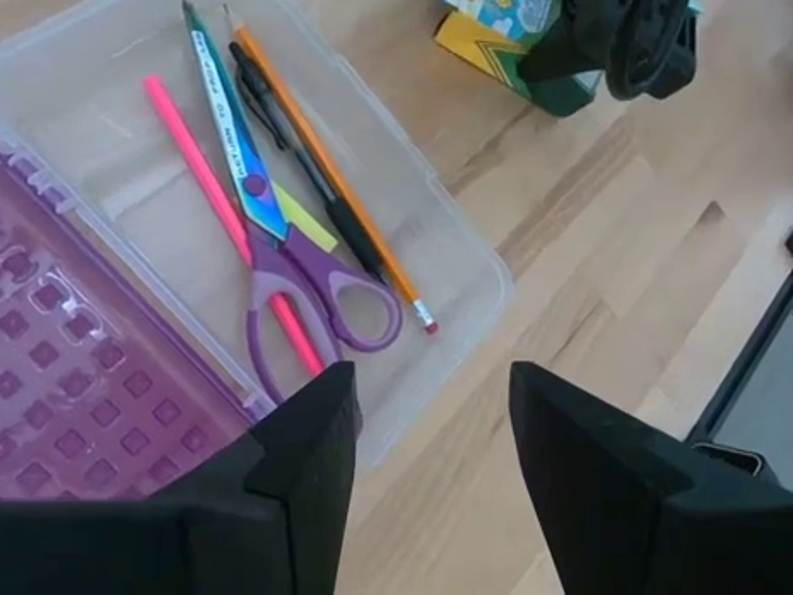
1. Would the gripper have to move left or right to meet the purple-blue scissors?
Left.
2. sideways offset the pink pencil at column 163, row 101 vs gripper
A rough figure will do.
Left by 11cm.
3. how much to nudge the hand left or right for the black pen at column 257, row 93
A rough figure will do.
Left by 7cm.
4. Looking at the image, is the orange pencil at column 241, row 33 situated on the gripper's left or right?
Left.
5. Would moving the gripper 40cm in its pointing direction leave it still before the black pen?
No.
